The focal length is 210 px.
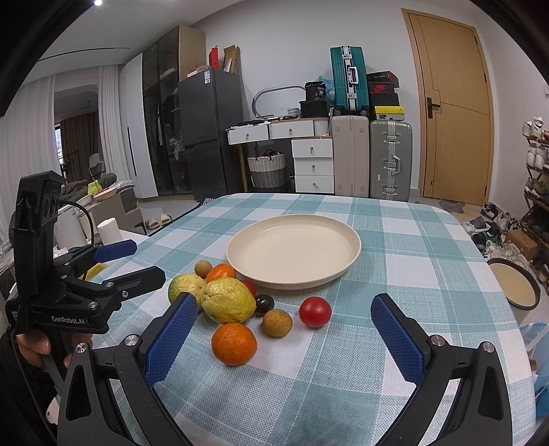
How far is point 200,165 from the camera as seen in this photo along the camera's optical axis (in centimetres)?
226.7

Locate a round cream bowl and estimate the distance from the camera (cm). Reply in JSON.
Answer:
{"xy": [294, 251], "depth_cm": 35.7}

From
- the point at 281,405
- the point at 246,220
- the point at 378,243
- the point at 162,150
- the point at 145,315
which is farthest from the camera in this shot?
the point at 162,150

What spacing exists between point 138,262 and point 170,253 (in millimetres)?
78

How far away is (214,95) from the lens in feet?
5.890

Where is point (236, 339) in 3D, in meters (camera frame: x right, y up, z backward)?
(-0.043, -0.091, -0.170)

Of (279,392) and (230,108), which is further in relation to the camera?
(230,108)

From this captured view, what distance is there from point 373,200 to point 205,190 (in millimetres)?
2263

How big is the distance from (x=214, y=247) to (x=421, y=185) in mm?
2493

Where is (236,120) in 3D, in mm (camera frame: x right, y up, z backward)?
(-568, 1388, -2190)

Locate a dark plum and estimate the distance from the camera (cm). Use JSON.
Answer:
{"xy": [264, 303], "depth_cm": 23.1}

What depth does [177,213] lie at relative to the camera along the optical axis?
2298 millimetres

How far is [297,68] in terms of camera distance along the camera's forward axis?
1.778 meters

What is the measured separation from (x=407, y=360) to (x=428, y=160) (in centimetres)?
259.8

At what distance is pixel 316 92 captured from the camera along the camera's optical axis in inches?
64.41

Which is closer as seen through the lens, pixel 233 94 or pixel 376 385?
pixel 376 385

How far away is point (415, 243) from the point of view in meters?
0.352

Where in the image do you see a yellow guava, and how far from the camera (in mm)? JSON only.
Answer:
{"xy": [228, 300], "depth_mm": 189}

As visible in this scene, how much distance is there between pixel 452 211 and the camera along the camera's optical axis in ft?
5.611

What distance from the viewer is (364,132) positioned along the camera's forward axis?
157.7 centimetres

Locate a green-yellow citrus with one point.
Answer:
(185,287)
